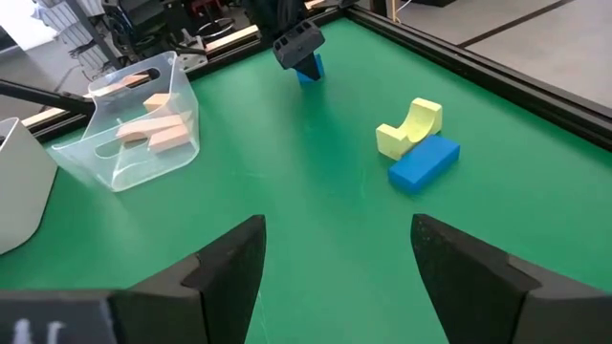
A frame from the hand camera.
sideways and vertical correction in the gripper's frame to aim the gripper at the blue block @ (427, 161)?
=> Right by 9.2 centimeters and down by 2.6 centimeters.
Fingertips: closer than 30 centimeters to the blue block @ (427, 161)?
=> Yes.
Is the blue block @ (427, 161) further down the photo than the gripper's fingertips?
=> No.
